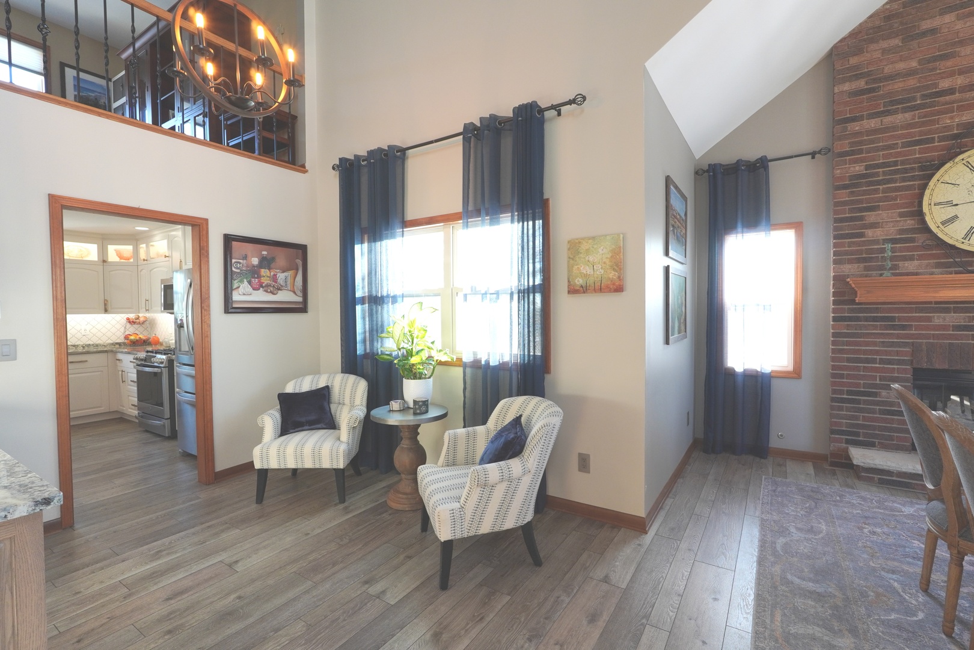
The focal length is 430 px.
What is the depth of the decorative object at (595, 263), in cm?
273.6
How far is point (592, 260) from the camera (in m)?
2.721
